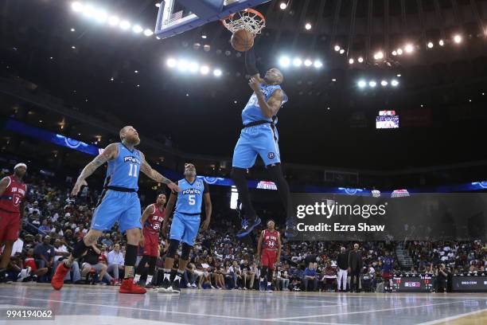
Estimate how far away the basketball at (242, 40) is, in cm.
463.7
